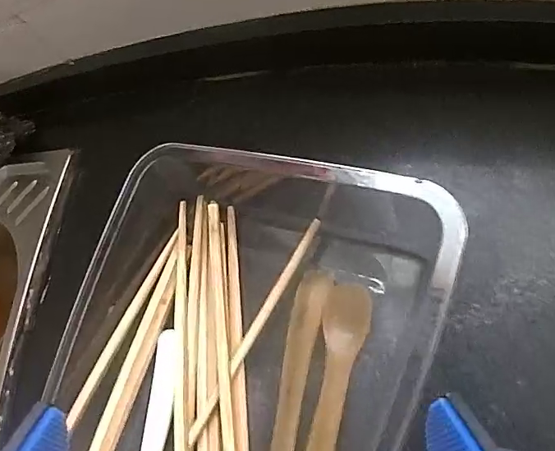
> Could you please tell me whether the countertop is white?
No, it's black.
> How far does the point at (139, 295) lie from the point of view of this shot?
About 12 inches
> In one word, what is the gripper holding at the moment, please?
Nothing
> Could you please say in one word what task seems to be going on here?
Sorting
